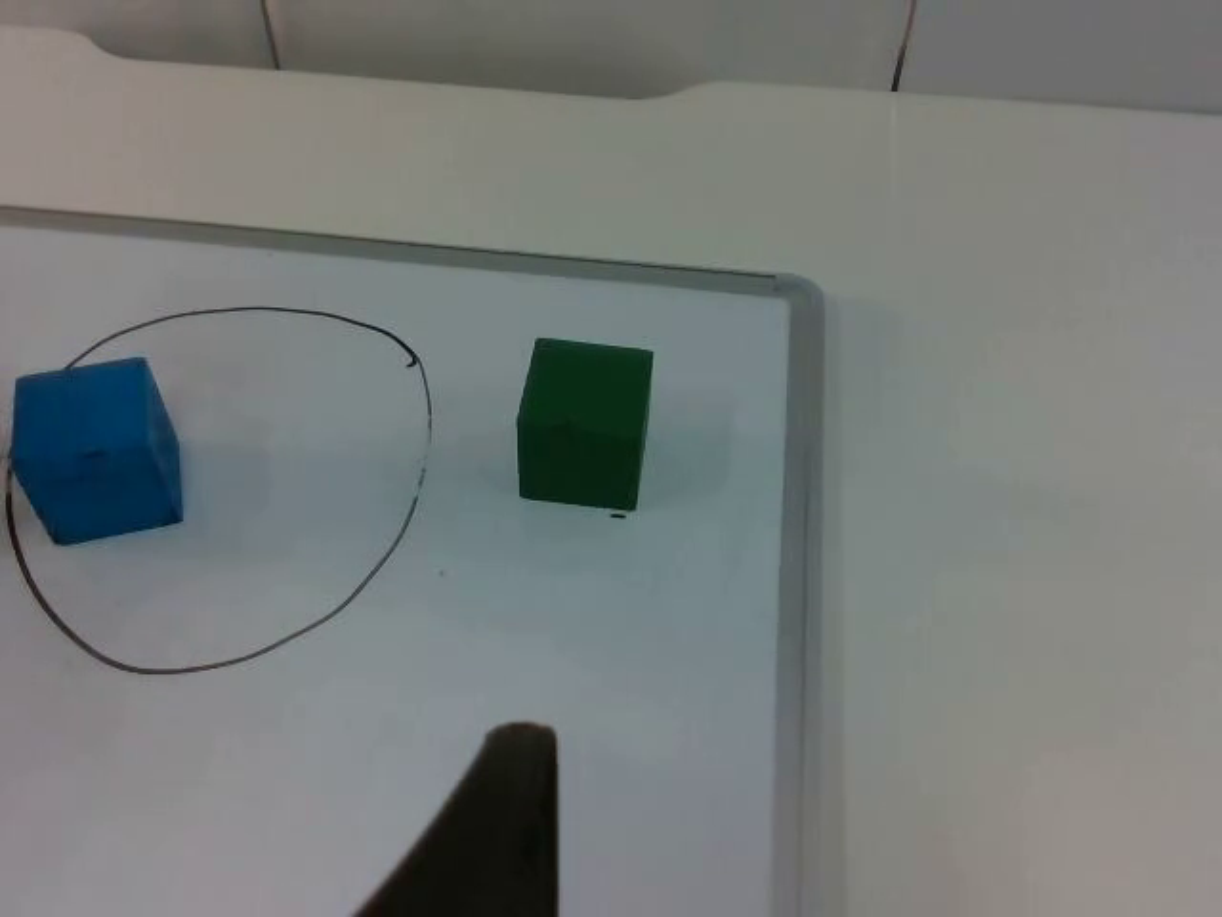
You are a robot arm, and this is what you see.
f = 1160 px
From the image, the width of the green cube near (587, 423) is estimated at 5.0 centimetres.
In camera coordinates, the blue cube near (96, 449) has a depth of 43.2 centimetres.
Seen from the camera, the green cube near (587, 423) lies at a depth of 44.7 centimetres.
